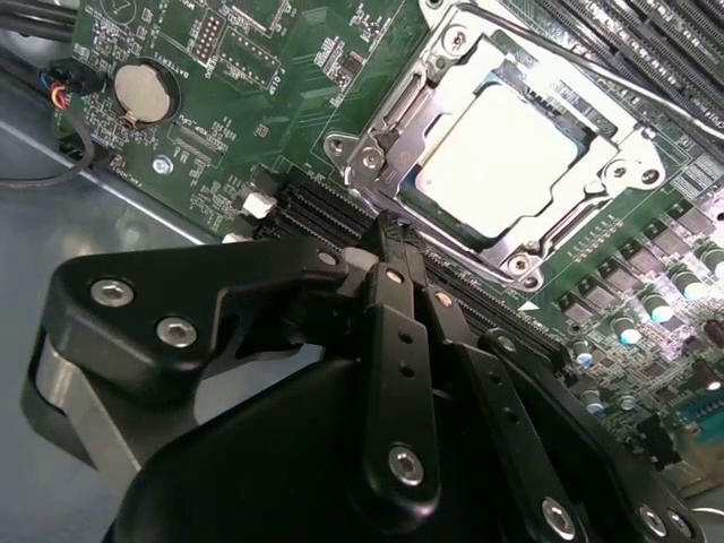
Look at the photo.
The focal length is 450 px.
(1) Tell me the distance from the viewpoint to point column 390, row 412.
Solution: 7.0 cm
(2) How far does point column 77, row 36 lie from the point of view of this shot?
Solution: 15.3 cm
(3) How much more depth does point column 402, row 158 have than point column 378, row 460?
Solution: 9.3 cm
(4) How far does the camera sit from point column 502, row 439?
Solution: 7.5 cm
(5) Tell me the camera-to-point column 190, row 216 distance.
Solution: 18.6 cm
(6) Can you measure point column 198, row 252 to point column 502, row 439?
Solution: 6.6 cm
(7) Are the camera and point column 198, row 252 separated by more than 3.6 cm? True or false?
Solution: true
